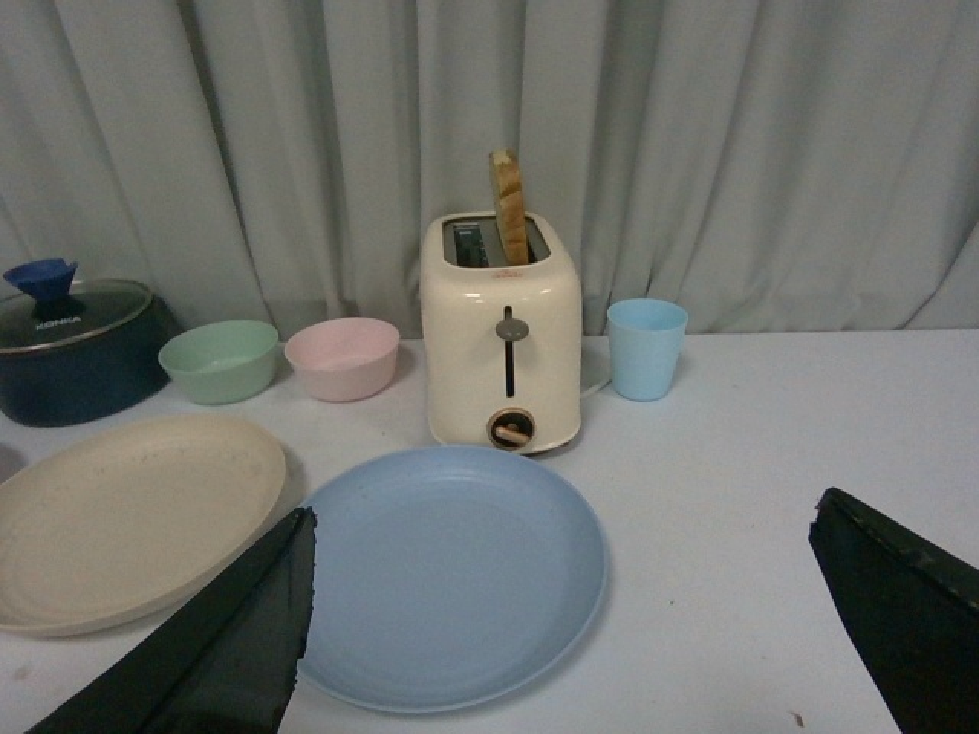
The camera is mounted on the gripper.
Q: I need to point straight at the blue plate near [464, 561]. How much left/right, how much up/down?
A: Approximately 2.7 cm left and 25.7 cm down.
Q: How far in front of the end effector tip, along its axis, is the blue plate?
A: 22.7 cm in the pointing direction.
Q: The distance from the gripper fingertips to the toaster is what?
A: That's about 35.8 cm.
